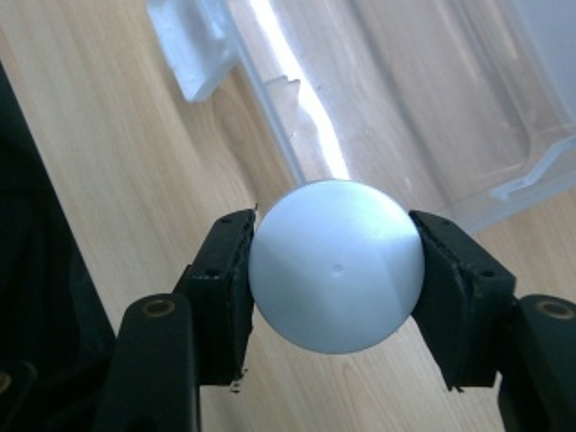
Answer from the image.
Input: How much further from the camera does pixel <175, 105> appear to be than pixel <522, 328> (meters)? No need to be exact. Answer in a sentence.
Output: How much farther pixel <175, 105> is than pixel <522, 328> from the camera: 0.21 m.
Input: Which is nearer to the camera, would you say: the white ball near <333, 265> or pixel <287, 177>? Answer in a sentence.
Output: For the white ball near <333, 265> versus pixel <287, 177>, closer to the camera is the white ball near <333, 265>.
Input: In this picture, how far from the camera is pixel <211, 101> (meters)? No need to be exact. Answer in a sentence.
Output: From where the picture was taken, pixel <211, 101> is about 0.28 m away.
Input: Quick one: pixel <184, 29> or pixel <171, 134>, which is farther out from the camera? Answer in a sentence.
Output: Of pixel <171, 134> and pixel <184, 29>, the one farther from the camera is pixel <171, 134>.
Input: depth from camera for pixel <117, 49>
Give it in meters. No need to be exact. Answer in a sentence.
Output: The depth of pixel <117, 49> is 0.28 m.
